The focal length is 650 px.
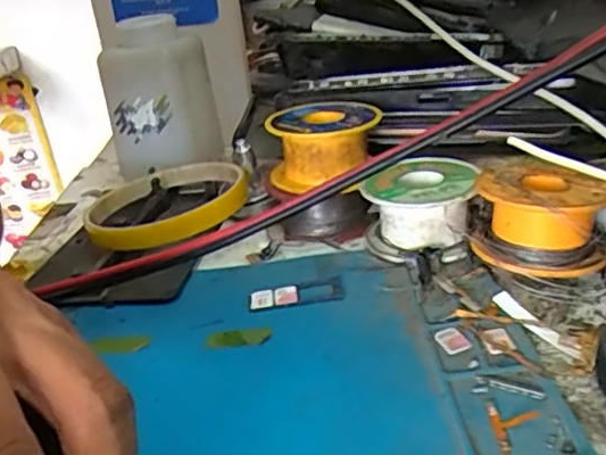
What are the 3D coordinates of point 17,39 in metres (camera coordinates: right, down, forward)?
(-0.590, -0.389, 1.346)

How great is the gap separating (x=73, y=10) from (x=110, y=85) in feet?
3.553

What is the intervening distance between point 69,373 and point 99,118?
4.358ft

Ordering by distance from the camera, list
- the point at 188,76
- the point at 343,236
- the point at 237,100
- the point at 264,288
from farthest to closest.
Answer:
the point at 237,100, the point at 188,76, the point at 343,236, the point at 264,288

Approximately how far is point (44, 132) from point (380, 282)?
1328 millimetres

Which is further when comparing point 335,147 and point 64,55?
point 64,55

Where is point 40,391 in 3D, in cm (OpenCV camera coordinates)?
(-6.1, 3.8, 15.1)

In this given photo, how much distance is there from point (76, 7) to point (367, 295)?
4.176ft

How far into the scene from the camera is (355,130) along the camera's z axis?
0.289 metres

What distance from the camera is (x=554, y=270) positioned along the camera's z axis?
0.248m

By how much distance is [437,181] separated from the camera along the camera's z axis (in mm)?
287

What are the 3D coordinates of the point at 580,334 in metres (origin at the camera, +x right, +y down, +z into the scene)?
(0.093, 0.036, 0.219)

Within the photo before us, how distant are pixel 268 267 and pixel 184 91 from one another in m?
0.149

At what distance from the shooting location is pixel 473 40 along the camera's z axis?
0.348 metres

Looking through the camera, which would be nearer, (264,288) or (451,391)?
(451,391)

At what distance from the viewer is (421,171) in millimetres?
294

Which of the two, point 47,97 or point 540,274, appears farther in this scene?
point 47,97

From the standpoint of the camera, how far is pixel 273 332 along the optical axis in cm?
24.4

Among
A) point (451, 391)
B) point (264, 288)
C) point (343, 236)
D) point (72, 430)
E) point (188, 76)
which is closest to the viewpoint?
point (72, 430)

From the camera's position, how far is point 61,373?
0.492 ft

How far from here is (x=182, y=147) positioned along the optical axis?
1.281ft

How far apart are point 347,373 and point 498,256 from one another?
8.1 cm

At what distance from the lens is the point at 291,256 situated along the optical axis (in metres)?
0.303
